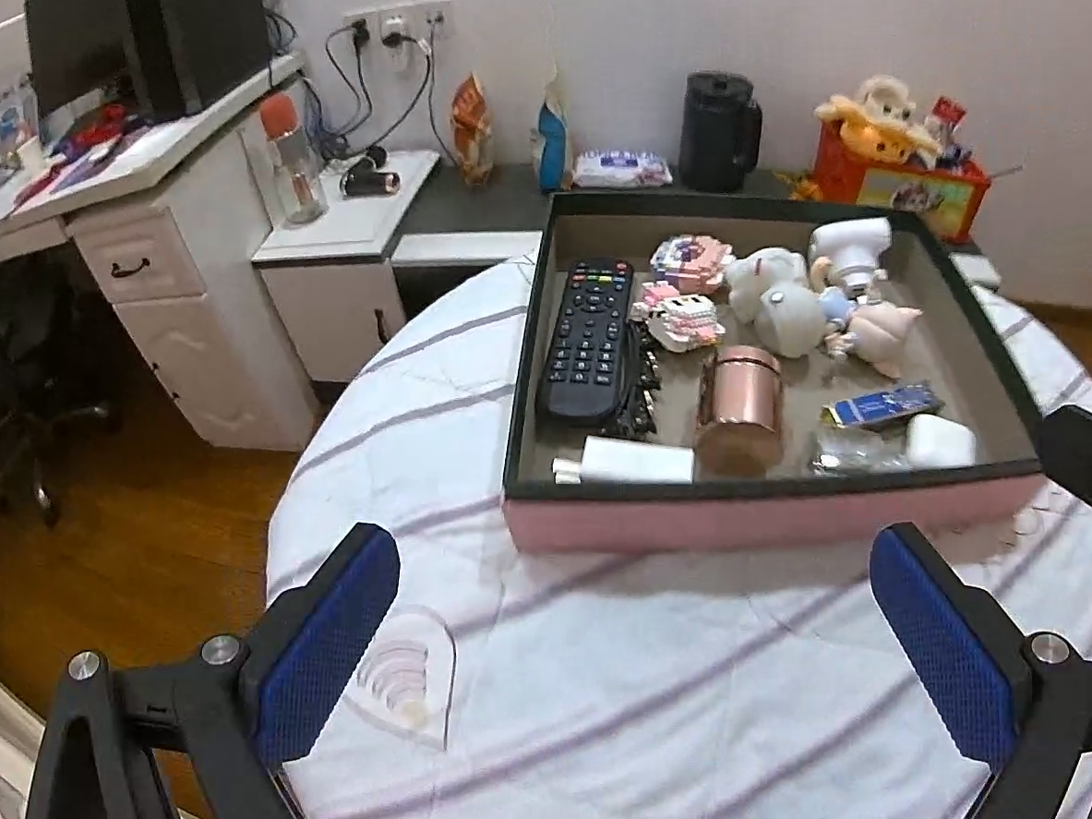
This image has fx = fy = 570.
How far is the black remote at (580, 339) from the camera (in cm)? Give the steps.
True span ≈ 4.5 cm
Edges: (553, 335), (627, 347)
Apparent span = √((627 − 553)² + (347 − 335)²) = 75 px
Distance from the camera = focal length × true span ÷ apparent span = 570 × 4.5 ÷ 75 = 34.2 cm
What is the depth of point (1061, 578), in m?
0.238
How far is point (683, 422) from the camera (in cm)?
31.5
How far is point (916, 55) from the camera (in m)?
0.980
